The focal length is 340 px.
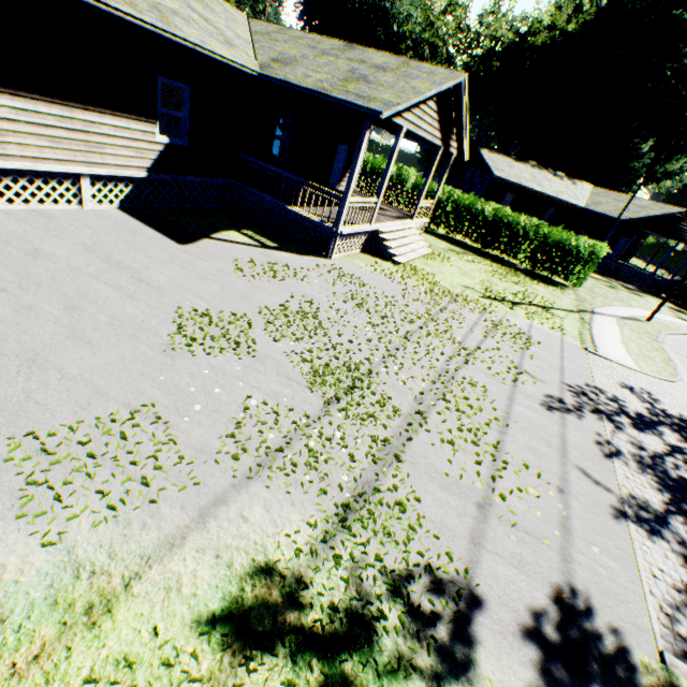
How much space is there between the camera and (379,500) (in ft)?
14.4

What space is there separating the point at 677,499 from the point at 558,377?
3650 mm

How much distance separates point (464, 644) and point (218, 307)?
656 cm

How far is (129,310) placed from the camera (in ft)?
20.4

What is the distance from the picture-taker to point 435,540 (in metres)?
4.23

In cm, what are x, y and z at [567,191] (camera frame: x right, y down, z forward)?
(2150, -1459, 3300)

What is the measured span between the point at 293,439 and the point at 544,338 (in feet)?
33.8

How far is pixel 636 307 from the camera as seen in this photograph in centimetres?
2134

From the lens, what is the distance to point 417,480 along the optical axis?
493cm

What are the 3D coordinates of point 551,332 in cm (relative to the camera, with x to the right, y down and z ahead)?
(756, -41, 1250)

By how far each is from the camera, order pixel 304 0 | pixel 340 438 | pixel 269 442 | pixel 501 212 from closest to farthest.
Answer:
1. pixel 269 442
2. pixel 340 438
3. pixel 501 212
4. pixel 304 0

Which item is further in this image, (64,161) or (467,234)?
(467,234)

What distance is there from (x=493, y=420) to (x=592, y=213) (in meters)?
37.2

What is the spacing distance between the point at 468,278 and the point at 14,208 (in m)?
15.3

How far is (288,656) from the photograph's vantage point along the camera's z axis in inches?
113

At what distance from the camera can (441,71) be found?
12359 millimetres

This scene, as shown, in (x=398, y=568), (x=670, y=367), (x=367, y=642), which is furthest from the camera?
(x=670, y=367)

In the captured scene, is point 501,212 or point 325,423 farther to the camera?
point 501,212

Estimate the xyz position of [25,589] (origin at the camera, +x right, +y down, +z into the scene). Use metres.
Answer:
(-2.58, 2.00, 2.79)

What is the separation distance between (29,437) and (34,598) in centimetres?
177

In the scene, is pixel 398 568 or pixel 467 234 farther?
pixel 467 234

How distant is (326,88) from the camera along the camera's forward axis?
984cm

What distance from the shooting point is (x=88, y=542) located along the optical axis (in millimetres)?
3172
